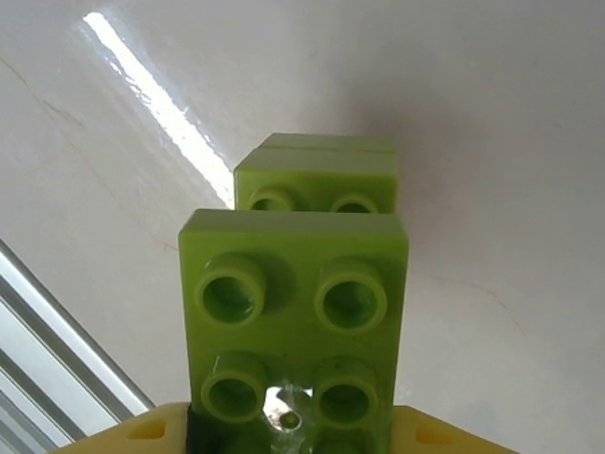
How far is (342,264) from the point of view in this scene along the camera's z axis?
0.241ft

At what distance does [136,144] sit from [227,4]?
5.7 centimetres

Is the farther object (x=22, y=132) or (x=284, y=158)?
(x=22, y=132)

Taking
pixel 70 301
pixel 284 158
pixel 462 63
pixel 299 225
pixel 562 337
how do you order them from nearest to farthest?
1. pixel 299 225
2. pixel 284 158
3. pixel 462 63
4. pixel 562 337
5. pixel 70 301

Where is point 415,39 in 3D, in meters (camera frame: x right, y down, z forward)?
(0.034, -0.056, 0.161)

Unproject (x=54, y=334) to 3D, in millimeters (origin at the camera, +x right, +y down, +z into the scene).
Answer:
(-106, 46, 221)

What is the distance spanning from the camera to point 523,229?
17.7cm

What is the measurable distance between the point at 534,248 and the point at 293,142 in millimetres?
97

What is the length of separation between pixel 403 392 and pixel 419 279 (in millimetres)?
49

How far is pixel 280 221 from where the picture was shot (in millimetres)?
78

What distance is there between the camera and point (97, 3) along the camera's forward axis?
6.69 inches

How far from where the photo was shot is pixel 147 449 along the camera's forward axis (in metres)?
0.073

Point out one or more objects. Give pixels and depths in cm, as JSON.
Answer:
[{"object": "lime green two-by-four brick", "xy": [293, 352], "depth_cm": 8.0}]

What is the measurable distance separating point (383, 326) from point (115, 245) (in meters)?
0.149

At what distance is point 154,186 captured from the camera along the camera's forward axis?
0.623 feet

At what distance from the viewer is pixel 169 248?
0.198 meters

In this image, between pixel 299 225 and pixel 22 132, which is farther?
pixel 22 132

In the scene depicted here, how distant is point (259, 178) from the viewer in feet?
0.353
